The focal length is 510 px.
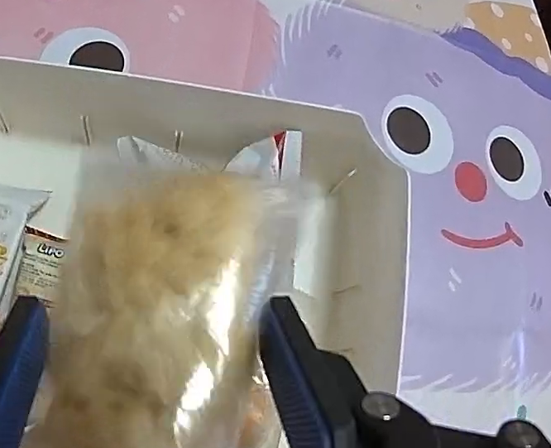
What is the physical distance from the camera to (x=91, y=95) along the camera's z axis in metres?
0.264

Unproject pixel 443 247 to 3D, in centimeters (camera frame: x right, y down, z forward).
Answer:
(12.6, 1.9, 36.3)

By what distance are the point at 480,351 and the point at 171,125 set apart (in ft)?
0.888

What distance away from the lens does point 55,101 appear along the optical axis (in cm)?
26.8

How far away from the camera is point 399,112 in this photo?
1.269ft

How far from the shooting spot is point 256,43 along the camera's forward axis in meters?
0.373

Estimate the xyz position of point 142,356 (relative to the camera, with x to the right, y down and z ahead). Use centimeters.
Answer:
(-2.5, 2.6, 9.5)

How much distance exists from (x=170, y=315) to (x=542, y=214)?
1.297 feet

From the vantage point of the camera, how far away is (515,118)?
42.0 centimetres

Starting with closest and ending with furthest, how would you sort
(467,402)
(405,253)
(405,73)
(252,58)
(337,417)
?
(337,417) < (405,253) < (467,402) < (252,58) < (405,73)

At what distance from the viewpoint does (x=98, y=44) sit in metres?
0.341

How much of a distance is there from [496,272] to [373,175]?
0.151 meters

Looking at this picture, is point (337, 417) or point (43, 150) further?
point (43, 150)

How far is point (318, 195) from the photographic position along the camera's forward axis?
0.340m

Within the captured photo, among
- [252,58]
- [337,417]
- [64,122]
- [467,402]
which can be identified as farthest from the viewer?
[252,58]

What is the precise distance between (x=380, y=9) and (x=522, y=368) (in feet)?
1.049

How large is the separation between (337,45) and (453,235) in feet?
0.569

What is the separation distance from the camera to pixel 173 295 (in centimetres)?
9.6

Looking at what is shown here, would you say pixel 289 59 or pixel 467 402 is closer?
pixel 467 402

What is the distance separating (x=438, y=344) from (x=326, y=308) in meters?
0.093

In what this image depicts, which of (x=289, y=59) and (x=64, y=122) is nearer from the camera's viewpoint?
(x=64, y=122)

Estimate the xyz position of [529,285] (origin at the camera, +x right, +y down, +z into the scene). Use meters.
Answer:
(0.209, 0.052, 0.374)

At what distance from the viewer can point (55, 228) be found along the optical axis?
295 millimetres
